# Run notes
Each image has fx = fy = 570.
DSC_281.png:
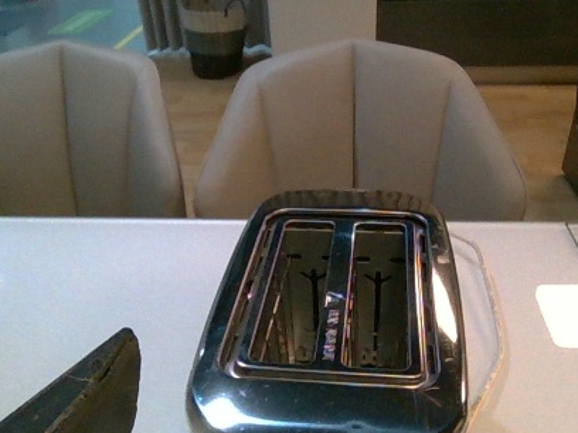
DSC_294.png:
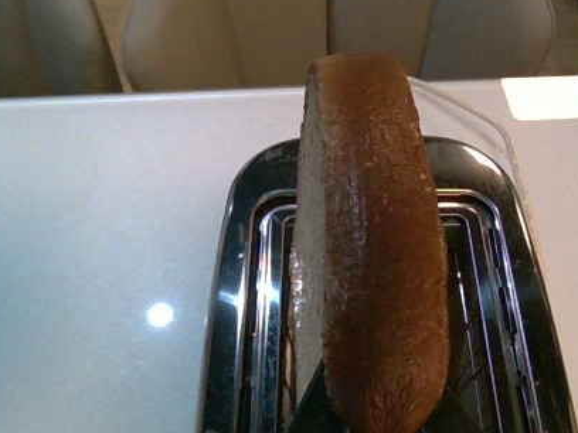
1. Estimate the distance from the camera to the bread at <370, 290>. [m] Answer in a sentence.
I'd say 0.077 m.
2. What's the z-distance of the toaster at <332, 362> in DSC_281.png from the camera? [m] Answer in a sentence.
Its depth is about 0.305 m.
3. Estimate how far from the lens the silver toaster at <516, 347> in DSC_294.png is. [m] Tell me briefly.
Maybe 0.237 m.
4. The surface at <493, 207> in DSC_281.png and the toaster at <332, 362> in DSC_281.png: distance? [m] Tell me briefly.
About 0.596 m, straight-line.
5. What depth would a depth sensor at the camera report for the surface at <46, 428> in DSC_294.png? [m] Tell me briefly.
About 0.418 m.
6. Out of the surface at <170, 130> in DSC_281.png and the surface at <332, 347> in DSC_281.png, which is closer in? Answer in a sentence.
That would be the surface at <332, 347> in DSC_281.png.
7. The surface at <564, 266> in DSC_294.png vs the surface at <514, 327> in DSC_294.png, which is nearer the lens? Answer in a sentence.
The surface at <514, 327> in DSC_294.png sits closer.
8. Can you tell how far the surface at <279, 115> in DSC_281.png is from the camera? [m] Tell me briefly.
Approximately 0.895 m.
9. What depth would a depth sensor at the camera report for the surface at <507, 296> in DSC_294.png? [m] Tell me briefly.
0.251 m, roughly.
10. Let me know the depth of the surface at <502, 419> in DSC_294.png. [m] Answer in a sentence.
I'd say 0.223 m.
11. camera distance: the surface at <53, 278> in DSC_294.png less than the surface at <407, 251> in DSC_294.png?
Nope.
